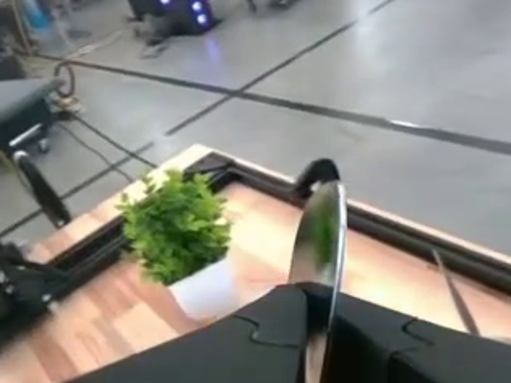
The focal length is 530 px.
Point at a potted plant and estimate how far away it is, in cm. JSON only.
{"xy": [176, 224], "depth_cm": 49.2}
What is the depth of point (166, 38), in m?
5.150
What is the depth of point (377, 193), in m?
2.181
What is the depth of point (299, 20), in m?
4.406
